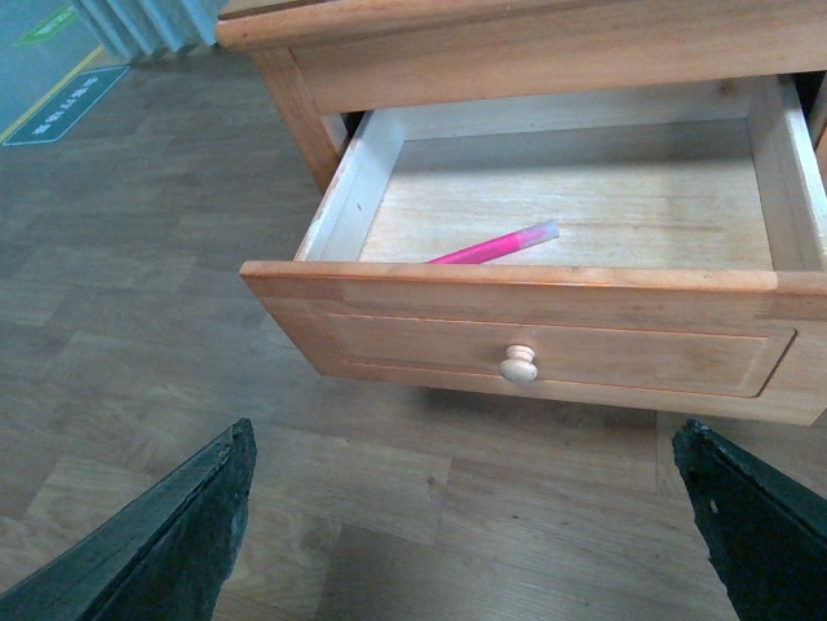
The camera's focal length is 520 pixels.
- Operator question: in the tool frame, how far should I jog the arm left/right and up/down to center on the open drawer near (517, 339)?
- right by 57 mm and down by 107 mm
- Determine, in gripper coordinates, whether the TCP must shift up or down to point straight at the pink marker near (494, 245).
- down
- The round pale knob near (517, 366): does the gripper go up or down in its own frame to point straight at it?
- down
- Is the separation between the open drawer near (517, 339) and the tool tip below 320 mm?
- yes
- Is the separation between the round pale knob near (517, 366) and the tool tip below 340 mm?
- yes
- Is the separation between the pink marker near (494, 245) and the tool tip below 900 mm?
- yes
